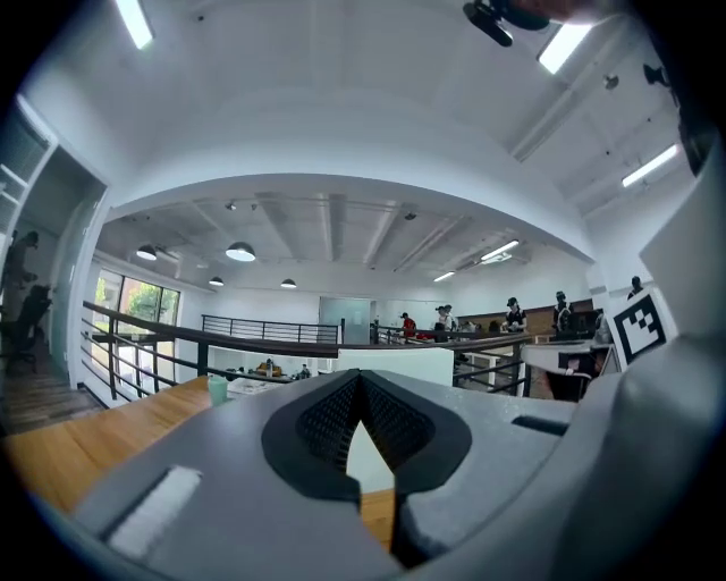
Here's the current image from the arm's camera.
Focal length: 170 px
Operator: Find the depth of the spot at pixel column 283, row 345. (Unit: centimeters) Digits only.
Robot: 91.4
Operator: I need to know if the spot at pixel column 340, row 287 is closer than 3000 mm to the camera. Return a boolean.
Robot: false
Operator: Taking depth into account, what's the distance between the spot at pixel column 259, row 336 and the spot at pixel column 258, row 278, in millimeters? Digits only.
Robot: 2449
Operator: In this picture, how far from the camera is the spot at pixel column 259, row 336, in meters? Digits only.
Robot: 6.453
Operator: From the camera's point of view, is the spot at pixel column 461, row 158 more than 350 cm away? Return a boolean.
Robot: false
